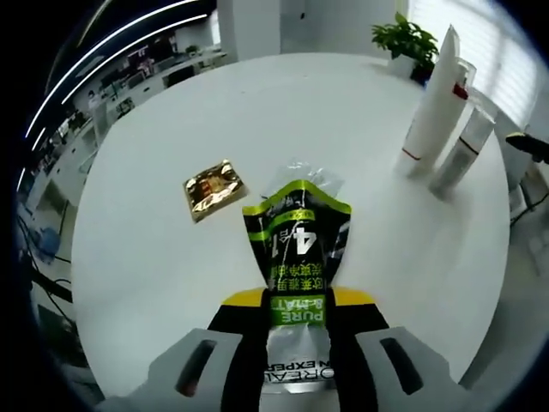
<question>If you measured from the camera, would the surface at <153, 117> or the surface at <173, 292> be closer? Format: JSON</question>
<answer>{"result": "surface at <173, 292>"}</answer>
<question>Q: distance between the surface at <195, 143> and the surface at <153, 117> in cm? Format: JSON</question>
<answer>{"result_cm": 31.0}</answer>
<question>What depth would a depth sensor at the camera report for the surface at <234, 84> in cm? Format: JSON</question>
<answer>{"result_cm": 39.8}</answer>
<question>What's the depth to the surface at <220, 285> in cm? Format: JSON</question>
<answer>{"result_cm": 12.9}</answer>
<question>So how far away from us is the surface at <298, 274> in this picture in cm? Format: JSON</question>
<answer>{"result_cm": 10.3}</answer>
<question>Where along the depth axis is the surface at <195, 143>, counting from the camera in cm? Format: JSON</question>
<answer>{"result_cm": 23.5}</answer>
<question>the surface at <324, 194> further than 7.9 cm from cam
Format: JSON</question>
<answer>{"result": true}</answer>
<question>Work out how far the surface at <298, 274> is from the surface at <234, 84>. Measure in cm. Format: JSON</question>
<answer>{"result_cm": 51.8}</answer>
